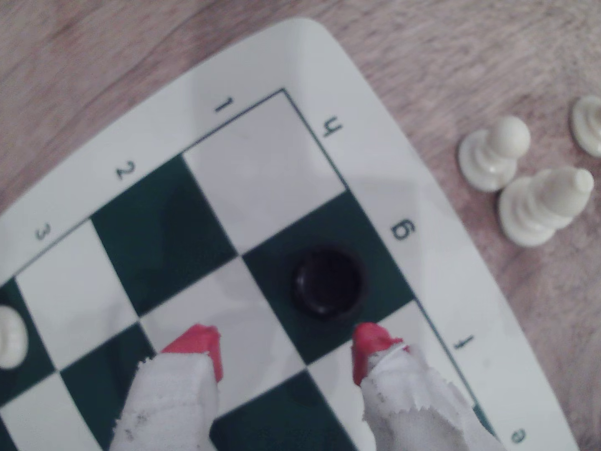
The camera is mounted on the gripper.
Input: camera to the spot at (x=440, y=125) distance pls
Tell me briefly.
Output: Seen from the camera, the spot at (x=440, y=125) lies at a depth of 155 mm.
Input: The spot at (x=392, y=302) further away than the spot at (x=157, y=29)? Yes or no?
Output: No
Input: Guess how far the spot at (x=14, y=317) is from the lens. Tell me briefly.
Output: From the lens, the spot at (x=14, y=317) is about 150 mm away.
